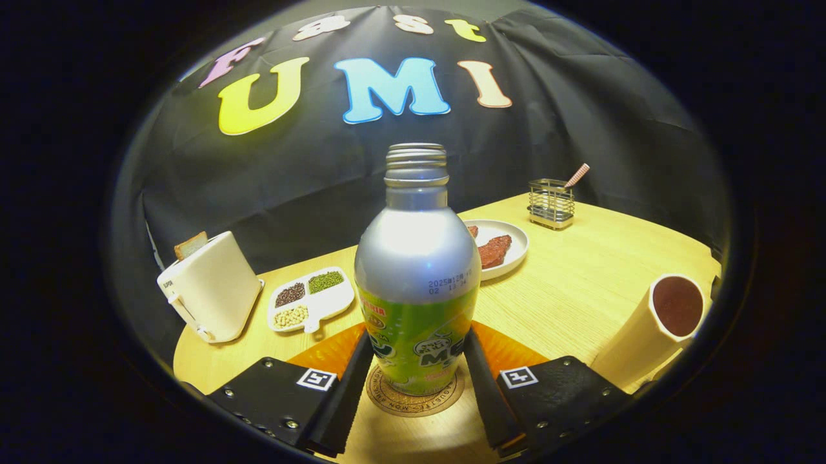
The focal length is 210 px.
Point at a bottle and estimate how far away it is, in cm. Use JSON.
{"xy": [417, 277], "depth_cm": 7.9}
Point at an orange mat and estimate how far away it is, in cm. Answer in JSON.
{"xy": [330, 353], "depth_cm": 9.3}
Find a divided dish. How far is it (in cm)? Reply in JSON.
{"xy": [312, 298], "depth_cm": 26.9}
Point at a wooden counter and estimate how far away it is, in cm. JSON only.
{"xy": [581, 277], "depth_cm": 21.7}
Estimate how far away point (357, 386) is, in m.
0.081
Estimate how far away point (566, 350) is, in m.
0.129
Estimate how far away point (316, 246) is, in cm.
50.2
